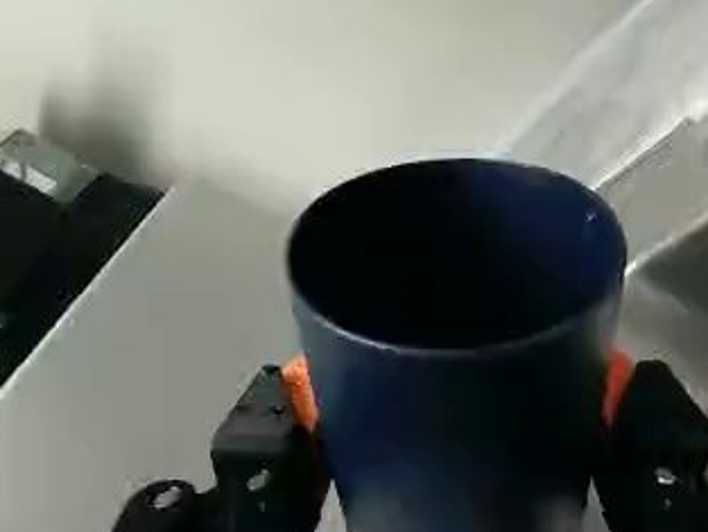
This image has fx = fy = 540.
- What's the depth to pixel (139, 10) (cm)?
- 54.3cm
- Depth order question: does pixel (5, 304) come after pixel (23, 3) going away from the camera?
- no
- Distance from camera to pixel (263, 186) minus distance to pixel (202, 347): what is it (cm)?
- 16.5cm
